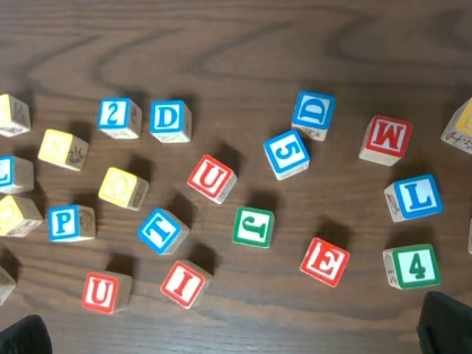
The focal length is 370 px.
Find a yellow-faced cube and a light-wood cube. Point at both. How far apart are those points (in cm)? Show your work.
Yellow-faced cube: at (63, 148), depth ≈ 34.3 cm
Light-wood cube: at (14, 214), depth ≈ 34.3 cm
Difference across the image ≈ 7.8 cm
Depth difference = 34.3 - 34.3 = 0.0 cm
Distance = √(difference across the image² + depth difference²) = √(7.8² + 0.0²) = 7.8 cm
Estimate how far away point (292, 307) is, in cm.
31.4
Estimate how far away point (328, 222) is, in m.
0.319
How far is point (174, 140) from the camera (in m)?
0.345
